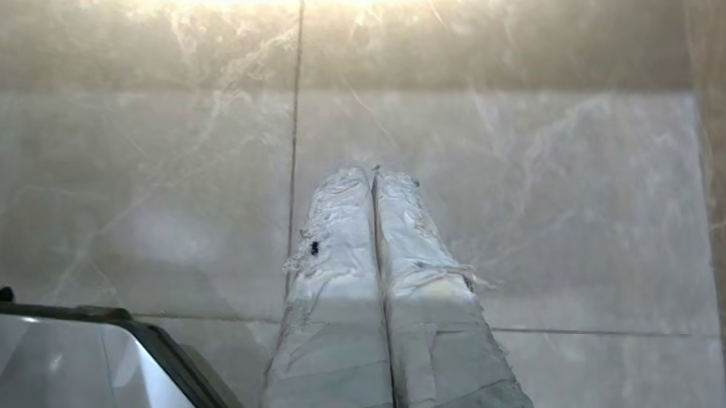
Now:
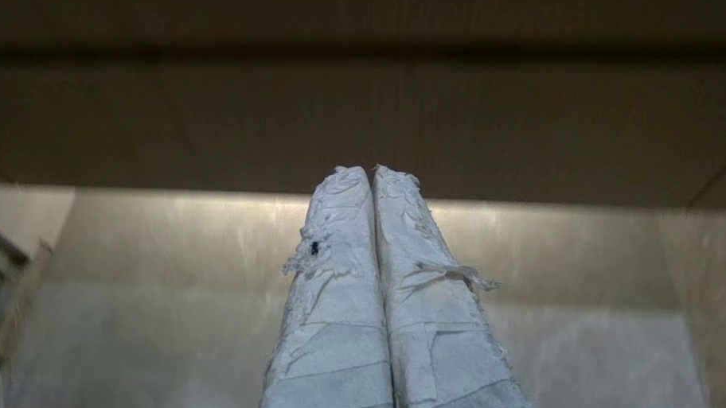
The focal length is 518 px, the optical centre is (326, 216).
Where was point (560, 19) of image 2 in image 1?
out of view
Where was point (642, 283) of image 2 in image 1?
[653, 60]
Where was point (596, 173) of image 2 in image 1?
out of view
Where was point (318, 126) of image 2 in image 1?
out of view
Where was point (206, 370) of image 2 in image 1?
[152, 184]
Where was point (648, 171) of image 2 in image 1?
out of view
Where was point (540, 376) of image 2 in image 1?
[532, 170]
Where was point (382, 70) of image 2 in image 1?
out of view
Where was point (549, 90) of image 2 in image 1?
out of view
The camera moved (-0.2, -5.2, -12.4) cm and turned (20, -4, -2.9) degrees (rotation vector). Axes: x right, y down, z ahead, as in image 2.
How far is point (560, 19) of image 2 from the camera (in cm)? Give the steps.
In image 1: out of view, so can't triangulate
Depth ≈ 43.4 cm
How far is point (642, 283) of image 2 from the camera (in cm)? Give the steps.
In image 1: (653, 60)
Lens distortion: small
Without the rotation = (653, 60) rotated by (-20, 4, 2.9) degrees = (696, 260)
Disparity in x = 696 - 642 = 54 px
Pixels from centre = 696 - 326 = 370 px
Depth = (focal length × move right - pixels from centre × move ahead) / disparity = (518 × (-0.2) - 370 × (-12.4)) / 54 = (-103.6 - (-4588)) / 54 = 4484.4 / 54 = 83.0 cm
